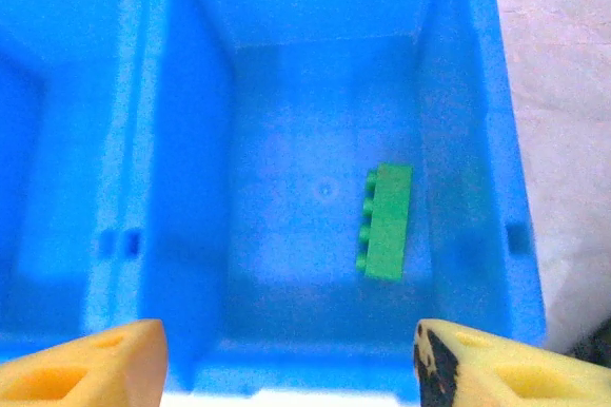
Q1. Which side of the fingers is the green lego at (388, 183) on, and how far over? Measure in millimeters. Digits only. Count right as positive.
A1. 56

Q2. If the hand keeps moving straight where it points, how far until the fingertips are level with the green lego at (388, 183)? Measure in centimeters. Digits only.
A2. 13.8

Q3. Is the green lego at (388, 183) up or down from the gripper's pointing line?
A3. down

